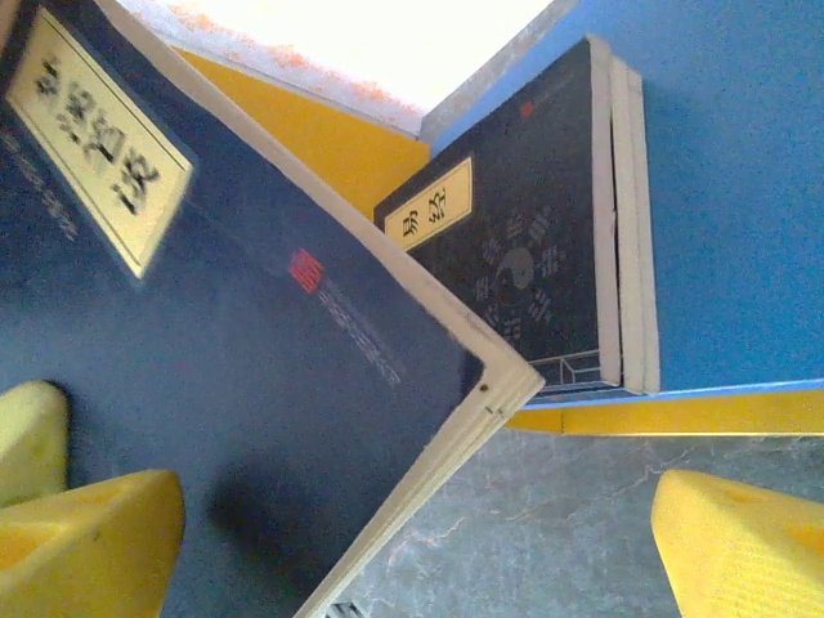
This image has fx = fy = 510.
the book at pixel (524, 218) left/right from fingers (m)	right 0.043
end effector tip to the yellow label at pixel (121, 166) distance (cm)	10.1
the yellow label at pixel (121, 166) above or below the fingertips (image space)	above
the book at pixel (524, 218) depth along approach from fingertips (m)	0.130
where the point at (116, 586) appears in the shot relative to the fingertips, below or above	below
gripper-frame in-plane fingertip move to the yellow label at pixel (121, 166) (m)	left 0.070, up 0.050
